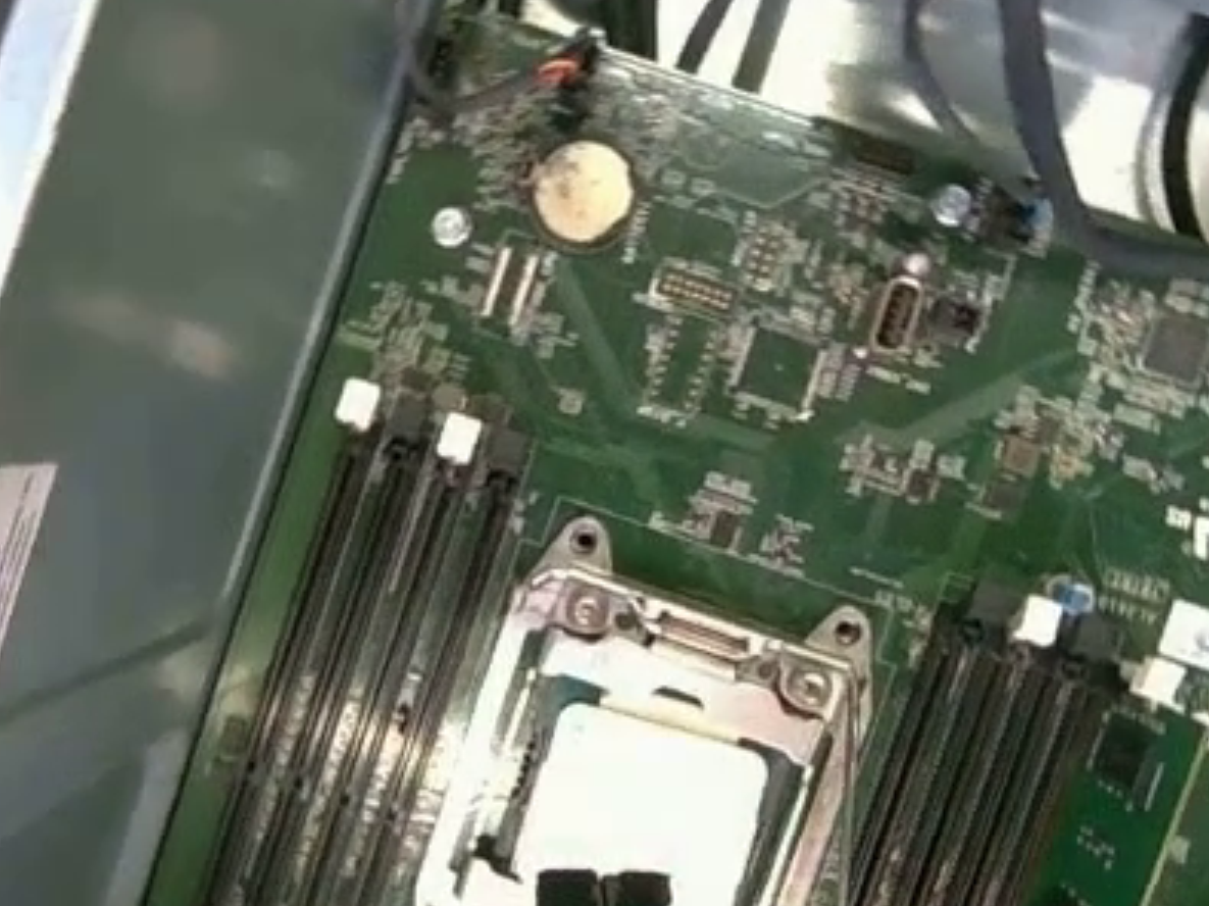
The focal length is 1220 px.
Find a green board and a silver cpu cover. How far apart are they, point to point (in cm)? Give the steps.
Green board: at (1072, 430), depth ≈ 24.2 cm
Silver cpu cover: at (650, 733), depth ≈ 23.9 cm
Offset in the image plane ≈ 10.4 cm
Depth offset = 24.2 − 23.9 = 0.3 cm
Total distance = √(offset in the image plane² + depth offset²) = √(10.4² + 0.3²) = 10.4 cm
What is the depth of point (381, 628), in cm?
24.8
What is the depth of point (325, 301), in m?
0.24
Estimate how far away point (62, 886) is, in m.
0.21
